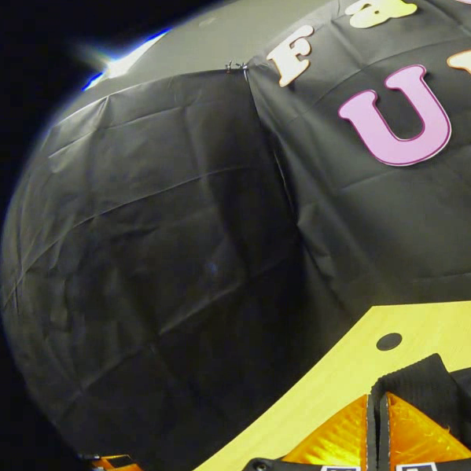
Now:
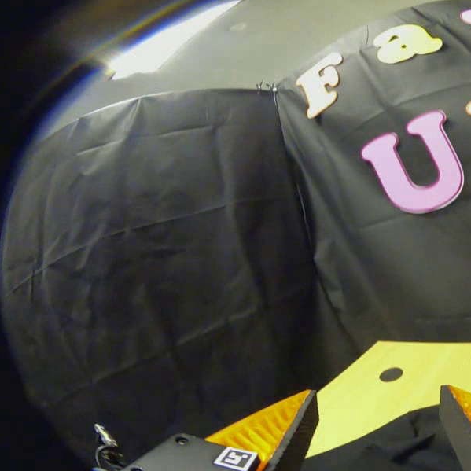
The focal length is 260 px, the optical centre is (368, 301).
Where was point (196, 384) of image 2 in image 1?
[185, 370]
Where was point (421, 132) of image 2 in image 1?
[400, 86]
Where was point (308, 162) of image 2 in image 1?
[283, 127]
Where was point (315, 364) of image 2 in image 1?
[308, 338]
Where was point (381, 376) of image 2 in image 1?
[379, 344]
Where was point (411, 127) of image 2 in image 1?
[390, 82]
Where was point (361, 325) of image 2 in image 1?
[353, 291]
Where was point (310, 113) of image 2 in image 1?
[283, 82]
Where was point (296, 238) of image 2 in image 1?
[277, 206]
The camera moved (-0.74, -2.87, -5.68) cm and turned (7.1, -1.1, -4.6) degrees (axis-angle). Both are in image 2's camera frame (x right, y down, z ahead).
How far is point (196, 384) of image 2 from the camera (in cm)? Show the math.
Same point in image 1: (185, 370)
Lens distortion: too large to triangulate
Estimated depth: about 54.8 cm
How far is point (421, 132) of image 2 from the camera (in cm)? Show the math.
Same point in image 1: (400, 86)
Lens distortion: too large to triangulate
Estimated depth: about 55.6 cm
